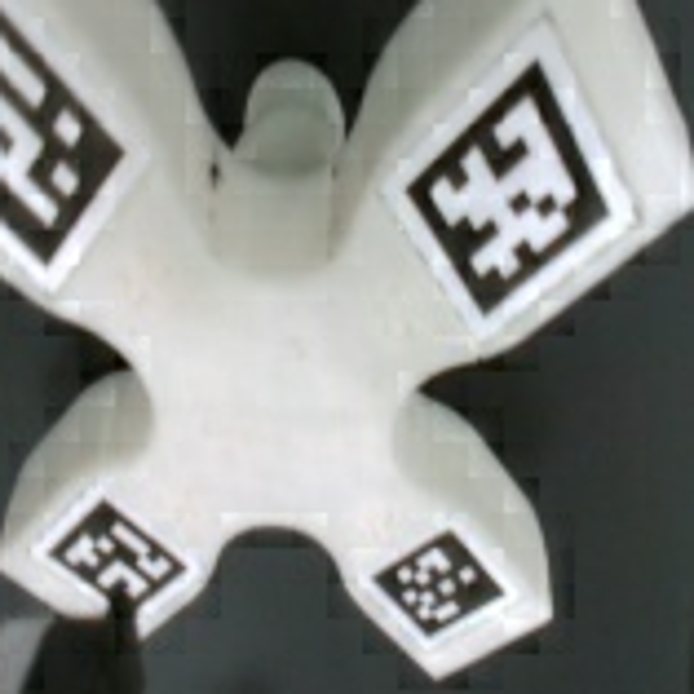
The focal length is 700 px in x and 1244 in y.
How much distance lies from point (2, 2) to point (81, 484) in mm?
63

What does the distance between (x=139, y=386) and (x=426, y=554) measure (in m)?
0.057

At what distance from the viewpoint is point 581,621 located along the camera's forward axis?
0.548 feet

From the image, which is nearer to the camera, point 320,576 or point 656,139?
point 656,139

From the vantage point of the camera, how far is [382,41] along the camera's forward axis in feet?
0.456

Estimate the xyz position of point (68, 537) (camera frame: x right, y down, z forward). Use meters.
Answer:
(-0.054, 0.021, 0.139)

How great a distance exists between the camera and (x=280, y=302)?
104 millimetres

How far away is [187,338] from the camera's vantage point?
10.9 cm

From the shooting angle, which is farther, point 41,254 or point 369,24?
point 369,24

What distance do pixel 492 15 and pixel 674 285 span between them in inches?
3.48

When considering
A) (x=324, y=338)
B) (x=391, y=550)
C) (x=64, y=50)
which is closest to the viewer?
(x=64, y=50)

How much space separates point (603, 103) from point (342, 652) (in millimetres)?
108

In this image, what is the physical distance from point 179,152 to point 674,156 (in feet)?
0.213

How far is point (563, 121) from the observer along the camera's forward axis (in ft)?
0.280

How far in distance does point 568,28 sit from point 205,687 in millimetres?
129

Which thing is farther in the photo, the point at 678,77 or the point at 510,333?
the point at 678,77

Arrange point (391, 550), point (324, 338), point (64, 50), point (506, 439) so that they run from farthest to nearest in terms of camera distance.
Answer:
point (506, 439) > point (391, 550) > point (324, 338) > point (64, 50)

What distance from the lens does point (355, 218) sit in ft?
0.314

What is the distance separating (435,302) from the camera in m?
0.102

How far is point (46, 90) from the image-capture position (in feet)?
0.286

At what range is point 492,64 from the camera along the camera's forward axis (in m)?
0.082

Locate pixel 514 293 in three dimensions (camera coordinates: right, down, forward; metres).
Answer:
(0.024, -0.004, 0.100)

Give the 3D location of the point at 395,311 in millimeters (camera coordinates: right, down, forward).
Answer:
(7, -3, 104)
